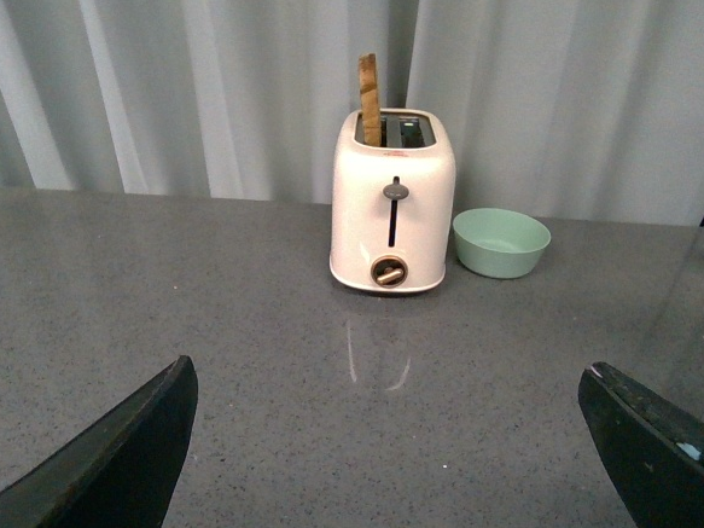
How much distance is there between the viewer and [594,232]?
2.374 ft

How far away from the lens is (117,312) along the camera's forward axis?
0.53m

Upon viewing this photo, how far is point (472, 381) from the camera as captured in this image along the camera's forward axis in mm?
443

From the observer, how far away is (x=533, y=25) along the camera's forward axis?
2.045 ft

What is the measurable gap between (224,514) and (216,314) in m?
0.24

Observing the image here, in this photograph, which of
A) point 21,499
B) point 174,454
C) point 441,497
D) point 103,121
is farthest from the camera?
point 103,121

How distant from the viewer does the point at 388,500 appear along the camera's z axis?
0.34m

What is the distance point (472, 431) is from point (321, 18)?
528mm

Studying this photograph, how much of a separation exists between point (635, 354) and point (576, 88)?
37.8 cm

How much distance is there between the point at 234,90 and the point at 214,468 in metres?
0.52

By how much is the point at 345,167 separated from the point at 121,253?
0.35m

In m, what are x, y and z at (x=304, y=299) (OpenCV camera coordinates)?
(-0.054, 0.040, 0.552)

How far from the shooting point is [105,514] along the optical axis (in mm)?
68

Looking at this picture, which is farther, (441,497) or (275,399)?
(275,399)

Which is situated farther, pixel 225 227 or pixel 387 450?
pixel 225 227

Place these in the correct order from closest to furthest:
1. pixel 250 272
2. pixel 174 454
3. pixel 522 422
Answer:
pixel 174 454 < pixel 522 422 < pixel 250 272

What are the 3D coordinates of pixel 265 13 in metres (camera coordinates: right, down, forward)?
(-0.118, -0.339, 0.655)

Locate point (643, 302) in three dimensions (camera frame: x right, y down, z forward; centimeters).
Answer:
(34.0, 4.5, 56.6)

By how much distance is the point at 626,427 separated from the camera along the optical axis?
86 millimetres

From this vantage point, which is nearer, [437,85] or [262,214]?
[437,85]

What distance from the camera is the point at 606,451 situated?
91 millimetres

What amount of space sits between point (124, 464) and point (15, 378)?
1.505 feet

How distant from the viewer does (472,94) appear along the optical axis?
2.277 ft
